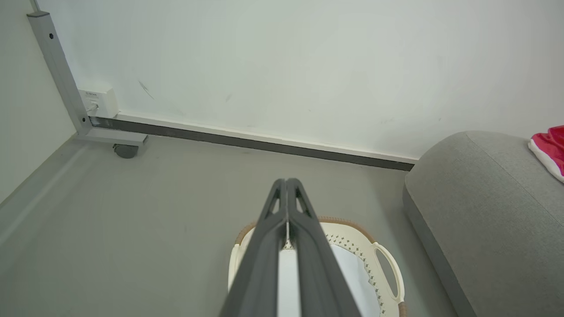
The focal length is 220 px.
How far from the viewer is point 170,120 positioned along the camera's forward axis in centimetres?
75.7

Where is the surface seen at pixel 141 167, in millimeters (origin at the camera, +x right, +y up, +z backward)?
(-443, 2, -669)

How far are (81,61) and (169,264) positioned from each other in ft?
2.165

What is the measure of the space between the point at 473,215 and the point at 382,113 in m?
0.428

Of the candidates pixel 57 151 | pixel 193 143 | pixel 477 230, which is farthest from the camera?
pixel 193 143

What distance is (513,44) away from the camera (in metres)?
0.601

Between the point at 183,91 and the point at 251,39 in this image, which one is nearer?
the point at 251,39

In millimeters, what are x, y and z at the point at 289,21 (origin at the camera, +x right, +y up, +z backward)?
(19, 393, -572)

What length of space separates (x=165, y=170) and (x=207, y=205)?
197 mm

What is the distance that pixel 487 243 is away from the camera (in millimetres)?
418

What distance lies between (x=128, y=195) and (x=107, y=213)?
6.9 centimetres

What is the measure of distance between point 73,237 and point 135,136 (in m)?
0.315

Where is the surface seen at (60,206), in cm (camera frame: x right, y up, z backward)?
(-56.5, -9.9, -52.2)

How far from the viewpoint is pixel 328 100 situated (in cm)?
72.1

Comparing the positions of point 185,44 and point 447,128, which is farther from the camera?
point 447,128

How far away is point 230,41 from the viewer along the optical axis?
601 millimetres

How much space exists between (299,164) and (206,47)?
0.488 metres

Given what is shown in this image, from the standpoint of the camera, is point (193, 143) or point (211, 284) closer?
point (211, 284)

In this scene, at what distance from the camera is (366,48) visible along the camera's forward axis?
618 mm

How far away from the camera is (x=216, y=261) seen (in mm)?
505

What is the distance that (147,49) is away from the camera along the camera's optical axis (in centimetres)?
60.7

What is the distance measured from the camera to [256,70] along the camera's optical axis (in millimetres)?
654

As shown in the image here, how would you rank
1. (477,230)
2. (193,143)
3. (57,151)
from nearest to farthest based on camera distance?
(477,230) < (57,151) < (193,143)
